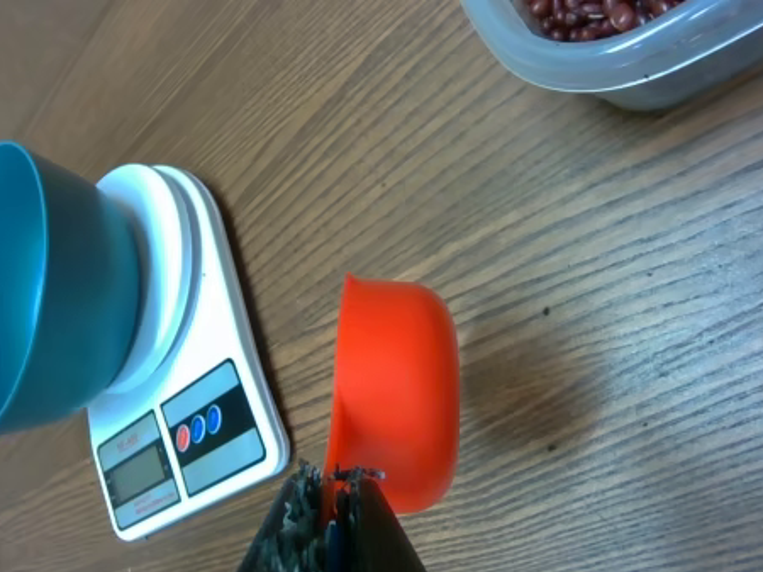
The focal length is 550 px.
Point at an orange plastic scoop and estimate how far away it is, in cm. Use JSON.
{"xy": [394, 433], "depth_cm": 12.4}
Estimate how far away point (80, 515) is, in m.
0.397
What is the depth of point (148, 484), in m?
0.323
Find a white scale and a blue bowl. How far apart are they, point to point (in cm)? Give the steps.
White scale: pixel (190, 442), depth ≈ 30.3 cm
Blue bowl: pixel (14, 262), depth ≈ 37.2 cm
Gap in the image plane ≈ 17.4 cm
Depth gap = 37.2 - 30.3 = 6.9 cm
Distance = √(gap in the image plane² + depth gap²) = √(17.4² + 6.9²) = 18.7 cm
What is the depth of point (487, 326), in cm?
22.7
